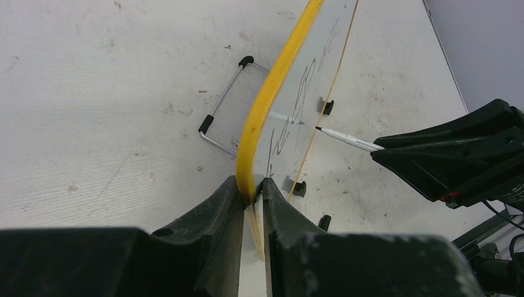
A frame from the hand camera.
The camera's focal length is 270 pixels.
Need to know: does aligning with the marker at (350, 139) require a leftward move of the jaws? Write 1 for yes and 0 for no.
0
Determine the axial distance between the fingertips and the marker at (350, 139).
118 mm
